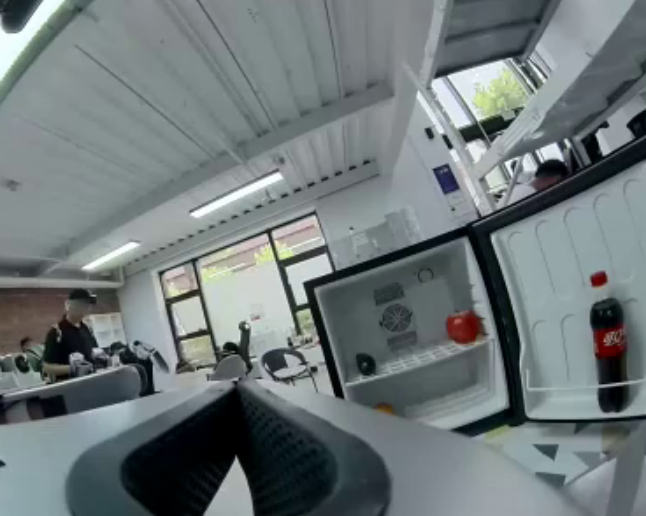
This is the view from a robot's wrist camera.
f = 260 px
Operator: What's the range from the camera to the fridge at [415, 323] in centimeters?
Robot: ~80 cm
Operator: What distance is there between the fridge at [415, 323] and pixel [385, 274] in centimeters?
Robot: ~17 cm
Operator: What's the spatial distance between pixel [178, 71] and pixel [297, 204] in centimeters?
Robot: ~297 cm
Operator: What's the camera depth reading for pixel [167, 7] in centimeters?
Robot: ~95 cm
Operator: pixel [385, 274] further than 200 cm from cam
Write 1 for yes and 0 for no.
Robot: 0
